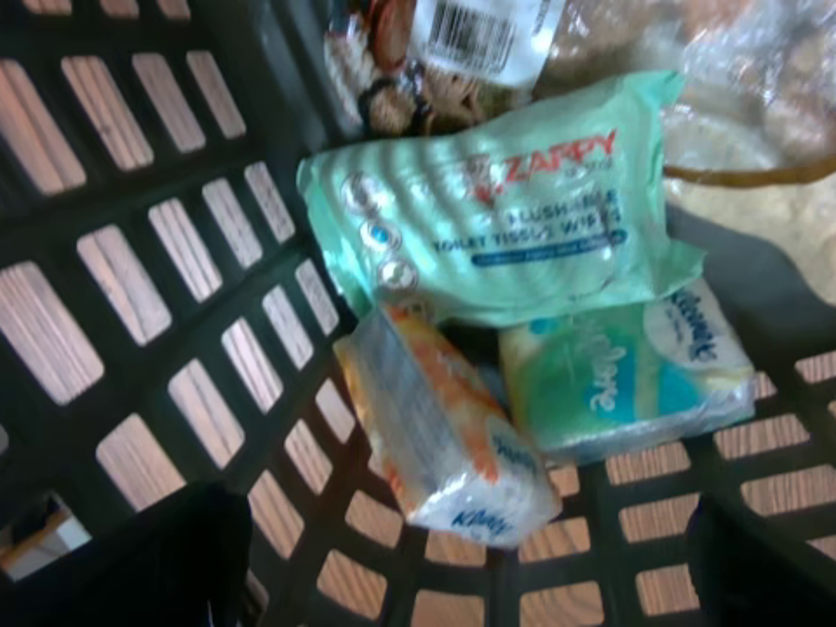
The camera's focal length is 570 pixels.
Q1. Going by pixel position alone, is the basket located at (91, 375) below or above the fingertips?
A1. above

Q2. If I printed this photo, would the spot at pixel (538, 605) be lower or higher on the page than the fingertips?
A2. lower

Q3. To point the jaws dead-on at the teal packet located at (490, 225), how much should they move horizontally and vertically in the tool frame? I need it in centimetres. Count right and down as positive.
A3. (0.9, -2.0)

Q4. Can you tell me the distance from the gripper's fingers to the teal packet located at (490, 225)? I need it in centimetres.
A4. 10.1

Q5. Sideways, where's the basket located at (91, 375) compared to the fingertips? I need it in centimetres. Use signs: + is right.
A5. -7.3

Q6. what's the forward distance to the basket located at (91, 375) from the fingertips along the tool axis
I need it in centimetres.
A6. 2.3

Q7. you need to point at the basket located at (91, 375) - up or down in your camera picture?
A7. up

